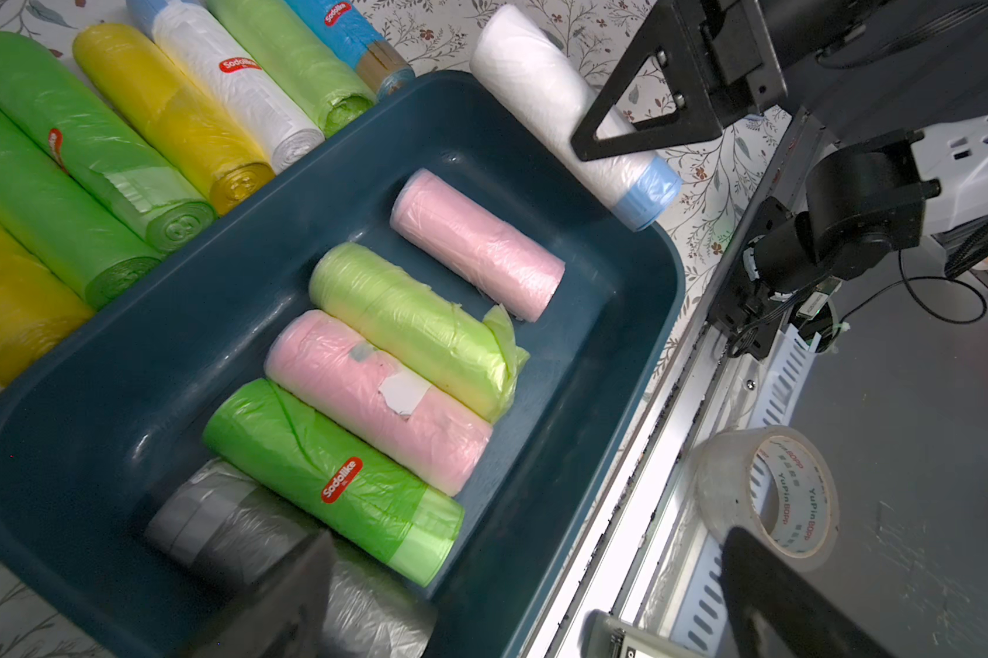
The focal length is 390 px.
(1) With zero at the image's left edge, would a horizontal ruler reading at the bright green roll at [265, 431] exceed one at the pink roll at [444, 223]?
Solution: no
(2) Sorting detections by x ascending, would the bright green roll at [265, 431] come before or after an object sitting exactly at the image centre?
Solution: before
